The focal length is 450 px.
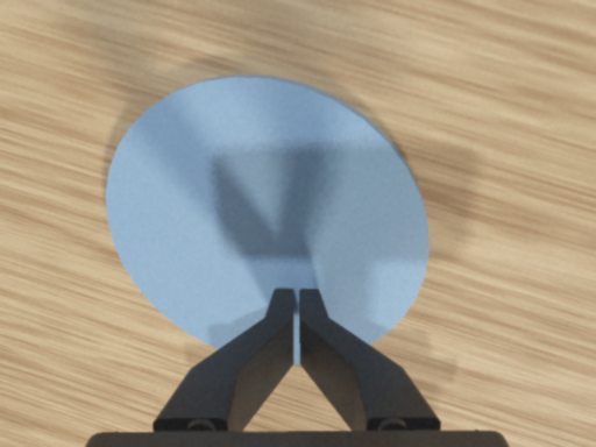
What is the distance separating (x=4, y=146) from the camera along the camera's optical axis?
0.142 m

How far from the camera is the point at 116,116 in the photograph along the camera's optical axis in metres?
0.130

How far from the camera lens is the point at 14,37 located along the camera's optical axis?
0.124 meters

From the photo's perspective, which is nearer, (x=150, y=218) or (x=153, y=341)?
(x=150, y=218)

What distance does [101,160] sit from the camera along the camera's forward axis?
138 mm

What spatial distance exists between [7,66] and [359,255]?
11.4 centimetres

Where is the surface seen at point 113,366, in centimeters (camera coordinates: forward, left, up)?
(18.7, 7.6, -5.9)

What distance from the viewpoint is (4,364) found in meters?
0.202

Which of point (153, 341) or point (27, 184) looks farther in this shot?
point (153, 341)

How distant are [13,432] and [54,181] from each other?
16.1 centimetres

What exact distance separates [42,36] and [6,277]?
97mm

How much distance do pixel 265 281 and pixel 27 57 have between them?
9.4 centimetres

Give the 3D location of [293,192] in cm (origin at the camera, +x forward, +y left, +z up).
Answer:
(12.6, 0.1, 0.9)

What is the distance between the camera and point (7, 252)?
0.544 feet

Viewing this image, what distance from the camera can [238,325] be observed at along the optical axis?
0.156 m

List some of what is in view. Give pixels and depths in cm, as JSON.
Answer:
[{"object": "coaster", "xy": [265, 208], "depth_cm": 13.0}]

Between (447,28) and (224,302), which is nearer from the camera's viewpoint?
(447,28)

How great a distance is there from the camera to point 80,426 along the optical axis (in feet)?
0.705
